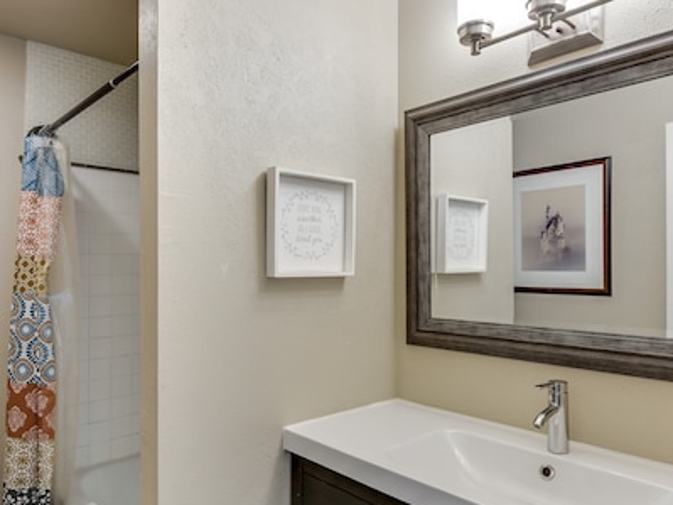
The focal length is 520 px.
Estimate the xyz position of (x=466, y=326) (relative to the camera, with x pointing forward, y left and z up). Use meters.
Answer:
(1.61, -0.41, -0.24)

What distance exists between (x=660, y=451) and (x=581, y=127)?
84 centimetres

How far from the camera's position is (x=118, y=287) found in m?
2.70

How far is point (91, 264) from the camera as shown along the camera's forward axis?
2612 millimetres

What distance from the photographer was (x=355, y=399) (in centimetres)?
169

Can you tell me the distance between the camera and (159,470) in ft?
4.12

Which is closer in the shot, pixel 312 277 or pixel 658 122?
pixel 658 122

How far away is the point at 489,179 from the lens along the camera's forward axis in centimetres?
159

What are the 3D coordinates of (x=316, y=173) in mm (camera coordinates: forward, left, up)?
(1581, 60, 238)

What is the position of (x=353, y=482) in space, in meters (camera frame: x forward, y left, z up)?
(1.27, -0.04, -0.58)

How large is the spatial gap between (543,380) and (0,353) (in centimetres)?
234

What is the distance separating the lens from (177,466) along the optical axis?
1285mm

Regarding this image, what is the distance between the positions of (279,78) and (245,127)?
195mm

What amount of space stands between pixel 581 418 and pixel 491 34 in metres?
1.10

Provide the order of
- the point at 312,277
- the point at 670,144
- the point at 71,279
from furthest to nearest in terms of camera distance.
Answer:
1. the point at 71,279
2. the point at 312,277
3. the point at 670,144

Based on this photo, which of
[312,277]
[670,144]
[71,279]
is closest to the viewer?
[670,144]

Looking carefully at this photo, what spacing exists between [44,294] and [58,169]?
520 millimetres

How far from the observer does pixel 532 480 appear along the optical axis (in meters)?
1.28

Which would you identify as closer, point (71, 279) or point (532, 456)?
point (532, 456)

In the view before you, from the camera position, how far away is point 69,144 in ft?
8.57

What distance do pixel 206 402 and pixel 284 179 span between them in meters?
0.64

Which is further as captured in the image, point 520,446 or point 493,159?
point 493,159

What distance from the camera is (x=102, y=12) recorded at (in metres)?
2.23
